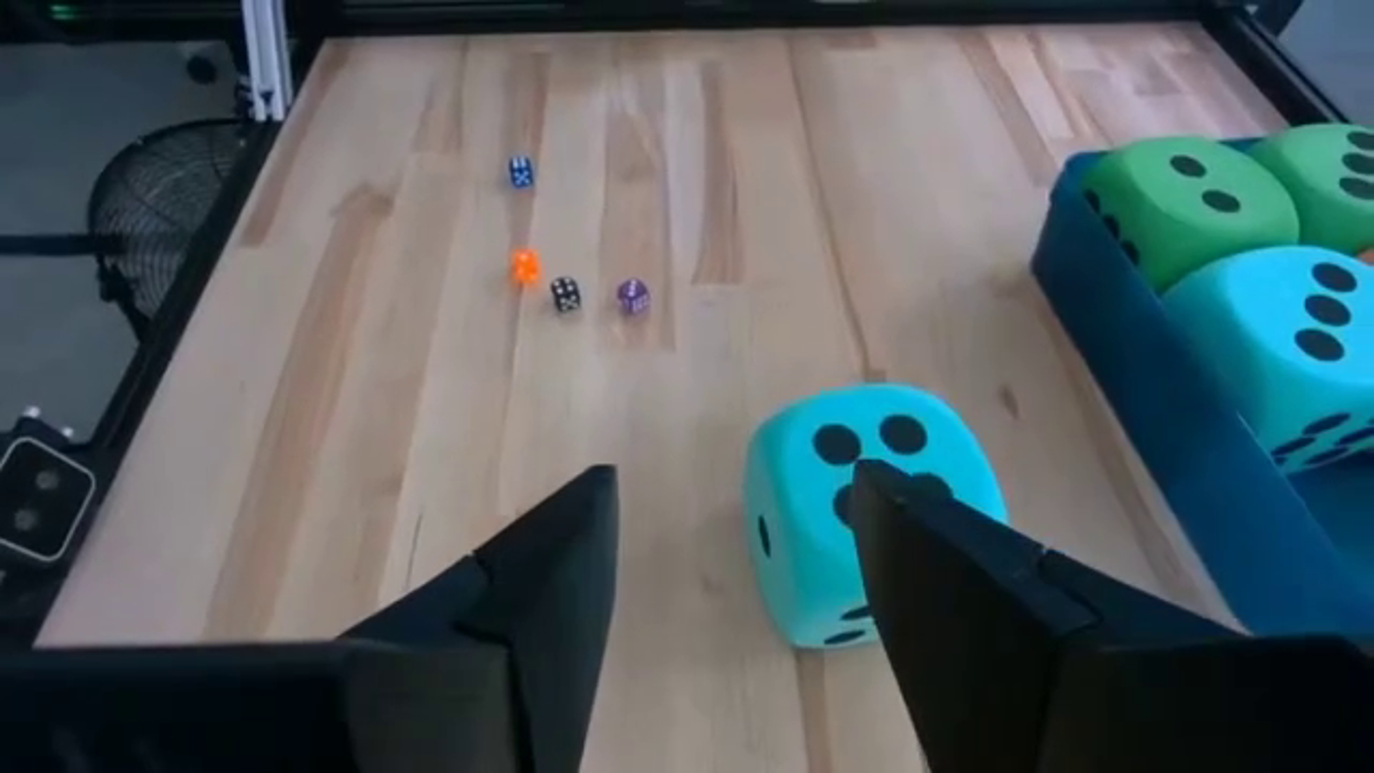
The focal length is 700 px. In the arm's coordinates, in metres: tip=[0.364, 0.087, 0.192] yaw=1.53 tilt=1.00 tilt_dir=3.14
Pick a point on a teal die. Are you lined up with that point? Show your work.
Teal die: pixel (1272, 312)
Going straight down, the gripper lands at: (740, 739)
Error right in the image ≈ 0.228 m
Error up in the image ≈ 0.146 m
Image right, in the arm's axes = (cos(yaw), sin(yaw)) = (cos(1.53), sin(1.53)) = (0.041, 0.999)
Image up, in the arm's axes = (-sin(yaw), cos(yaw)) = (-0.999, 0.041)
Move = error right × image right + error up × image up = 0.228 × (0.041, 0.999) + 0.146 × (-0.999, 0.041) = (-0.137, 0.234) m
Goal = tip + move = (0.364, 0.087) + (-0.137, 0.234) = (0.227, 0.321) m
Length of the move = √((-0.137)² + 0.234²) = 0.271 m
Lined up (within 0.02 m)? 0.271 ≥ 0.02, so no
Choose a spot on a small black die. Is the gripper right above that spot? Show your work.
Small black die: pixel (565, 286)
Going straight down, the gripper lands at: (740, 739)
Error right in the image ≈ -0.087 m
Error up in the image ≈ 0.226 m
Image right, in the arm's axes = (cos(yaw), sin(yaw)) = (cos(1.53), sin(1.53)) = (0.041, 0.999)
Image up, in the arm's axes = (-sin(yaw), cos(yaw)) = (-0.999, 0.041)
Move = error right × image right + error up × image up = -0.087 × (0.041, 0.999) + 0.226 × (-0.999, 0.041) = (-0.229, -0.078) m
Goal = tip + move = (0.364, 0.087) + (-0.229, -0.078) = (0.135, 0.009) m
Length of the move = √((-0.229)² + (-0.078)²) = 0.242 m
Lined up (within 0.02 m)? 0.242 ≥ 0.02, so no
